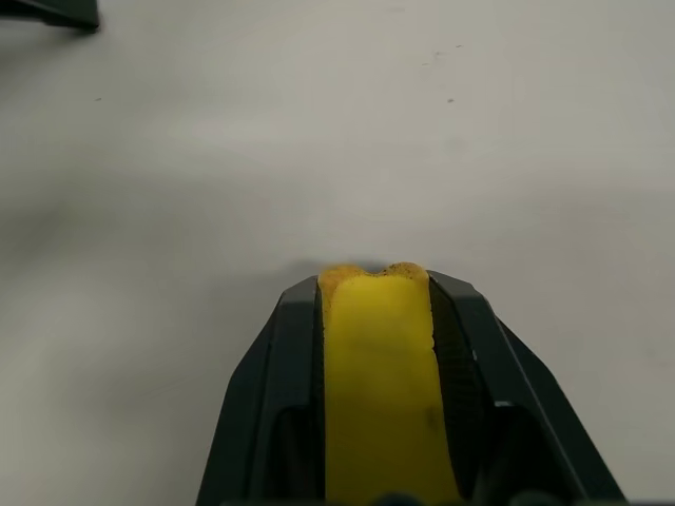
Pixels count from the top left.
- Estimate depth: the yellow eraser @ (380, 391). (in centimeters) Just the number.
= 8.9
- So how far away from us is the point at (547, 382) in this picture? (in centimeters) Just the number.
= 6.5
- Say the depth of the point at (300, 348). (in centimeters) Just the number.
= 6.8
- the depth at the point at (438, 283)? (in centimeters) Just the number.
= 9.1
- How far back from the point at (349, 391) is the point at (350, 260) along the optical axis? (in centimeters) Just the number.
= 2.9
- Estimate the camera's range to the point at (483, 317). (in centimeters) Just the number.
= 7.4
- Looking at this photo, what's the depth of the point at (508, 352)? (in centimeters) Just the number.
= 6.7
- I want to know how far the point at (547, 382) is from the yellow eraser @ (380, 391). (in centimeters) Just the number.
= 3.5
